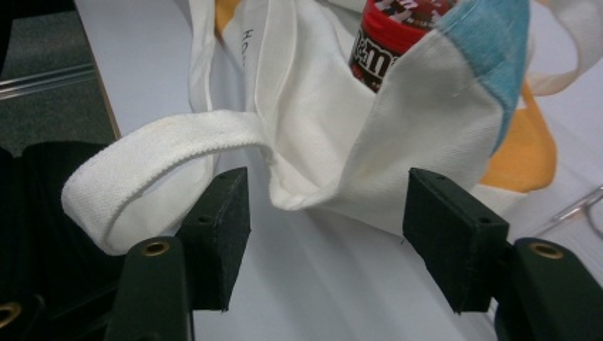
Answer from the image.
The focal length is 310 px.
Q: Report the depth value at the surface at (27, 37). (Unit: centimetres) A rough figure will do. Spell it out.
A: One hundred sixteen centimetres
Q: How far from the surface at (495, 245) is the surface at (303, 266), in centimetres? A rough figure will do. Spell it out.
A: Eleven centimetres
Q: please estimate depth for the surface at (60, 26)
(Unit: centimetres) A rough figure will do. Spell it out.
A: One hundred twenty-one centimetres
